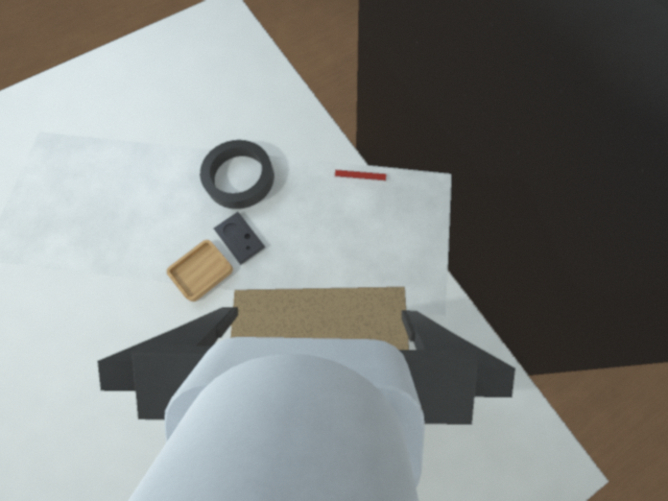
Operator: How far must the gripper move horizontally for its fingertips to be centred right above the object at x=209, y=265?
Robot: Approx. 23.2 centimeters.
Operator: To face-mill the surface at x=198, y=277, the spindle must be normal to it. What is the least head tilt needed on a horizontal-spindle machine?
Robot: Approx. 90°.
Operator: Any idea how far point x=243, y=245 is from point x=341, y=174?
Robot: Approx. 17.8 centimeters.
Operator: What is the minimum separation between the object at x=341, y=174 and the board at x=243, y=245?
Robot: Approx. 14.7 centimeters.
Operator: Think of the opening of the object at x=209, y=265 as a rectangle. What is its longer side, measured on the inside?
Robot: Approx. 6.4 centimeters.
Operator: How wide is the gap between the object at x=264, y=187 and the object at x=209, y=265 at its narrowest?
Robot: Approx. 5.7 centimeters.
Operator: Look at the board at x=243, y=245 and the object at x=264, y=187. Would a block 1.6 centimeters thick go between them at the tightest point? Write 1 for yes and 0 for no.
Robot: 0
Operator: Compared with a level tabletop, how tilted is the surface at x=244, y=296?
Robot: Approx. 0°.
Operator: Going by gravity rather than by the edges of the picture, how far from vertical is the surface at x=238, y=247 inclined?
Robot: Approx. 90°.
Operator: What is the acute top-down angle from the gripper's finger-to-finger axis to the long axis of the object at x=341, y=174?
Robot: Approx. 5°.
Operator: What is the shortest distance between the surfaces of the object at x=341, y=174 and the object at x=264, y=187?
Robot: Approx. 9.1 centimeters.
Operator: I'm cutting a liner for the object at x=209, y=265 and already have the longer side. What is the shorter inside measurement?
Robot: Approx. 5.1 centimeters.
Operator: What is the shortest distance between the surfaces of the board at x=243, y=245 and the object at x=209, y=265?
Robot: Approx. 1.0 centimeters.
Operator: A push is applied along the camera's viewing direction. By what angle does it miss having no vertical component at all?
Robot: Approx. 70°.
